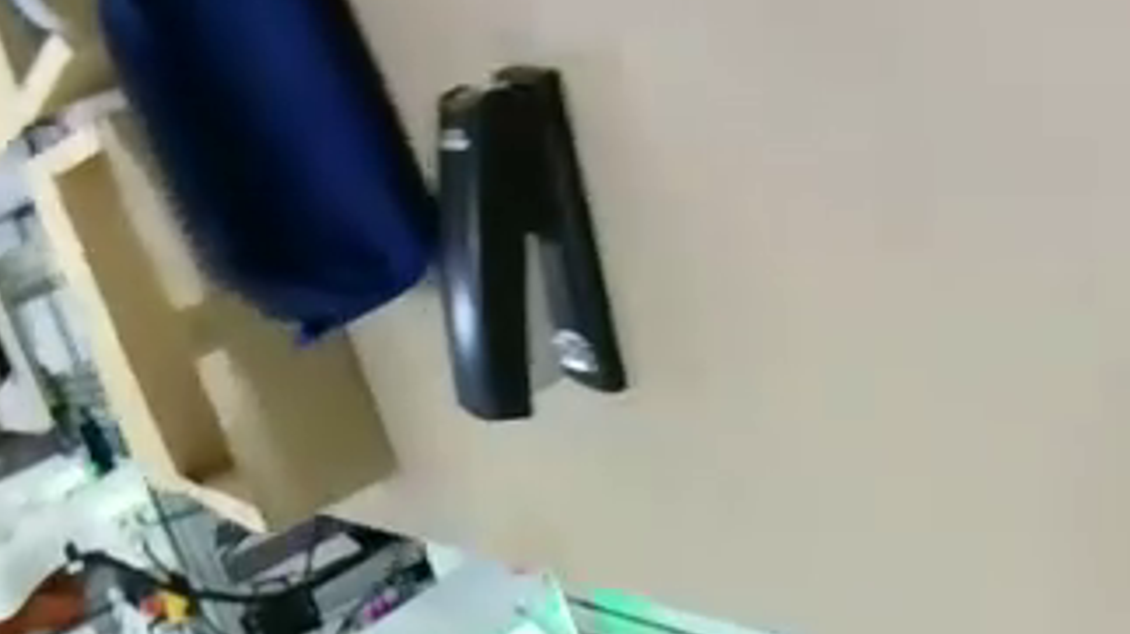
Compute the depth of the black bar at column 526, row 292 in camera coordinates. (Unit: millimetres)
Around 426 mm.

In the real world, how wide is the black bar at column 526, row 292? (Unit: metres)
roughly 0.054 m

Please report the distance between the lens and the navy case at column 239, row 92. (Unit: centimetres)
The depth is 50.2 cm.

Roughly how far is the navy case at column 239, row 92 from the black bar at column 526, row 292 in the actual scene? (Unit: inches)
They're about 6.8 in apart.

